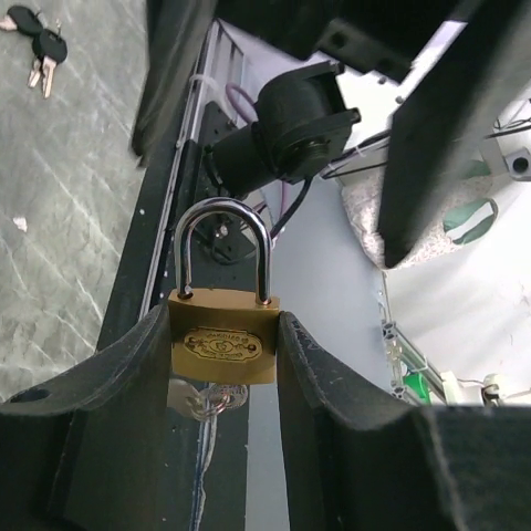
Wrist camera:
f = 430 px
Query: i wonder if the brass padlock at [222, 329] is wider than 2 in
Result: No
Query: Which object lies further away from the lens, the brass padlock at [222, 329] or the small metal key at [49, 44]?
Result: The small metal key
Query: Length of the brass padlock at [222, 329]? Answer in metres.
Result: 0.063 m
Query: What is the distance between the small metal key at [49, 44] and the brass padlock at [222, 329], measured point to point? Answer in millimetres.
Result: 286 mm
